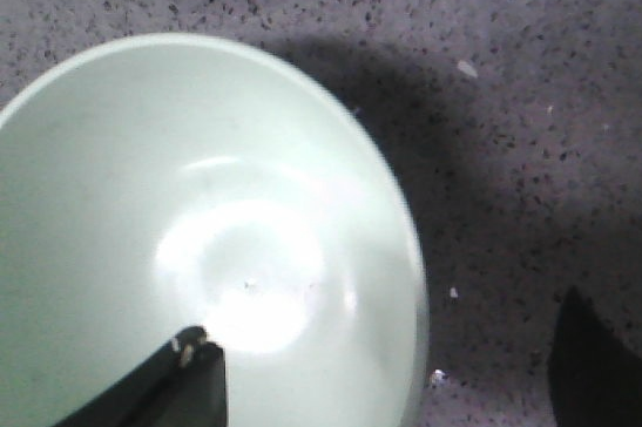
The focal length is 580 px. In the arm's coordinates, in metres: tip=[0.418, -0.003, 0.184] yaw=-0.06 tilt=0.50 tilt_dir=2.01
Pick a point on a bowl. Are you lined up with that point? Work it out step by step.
Bowl: pixel (189, 184)
Where the gripper would land: (403, 351)
Error right in the image: about -0.079 m
Error up in the image: about 0.046 m
Image right, in the arm's axes = (cos(yaw), sin(yaw)) = (cos(-0.06), sin(-0.06)) = (0.998, -0.060)
Image up, in the arm's axes = (-sin(yaw), cos(yaw)) = (0.060, 0.998)
Move = error right * image right + error up * image up = -0.079 * (0.998, -0.060) + 0.046 * (0.060, 0.998) = (-0.076, 0.051) m
Target = tip + move = (0.418, -0.003) + (-0.076, 0.051) = (0.342, 0.048) m
Distance to move = sqrt((-0.076)^2 + 0.051^2) = 0.092 m
Lined up (within 0.02 m)? 0.092 >= 0.02, so no
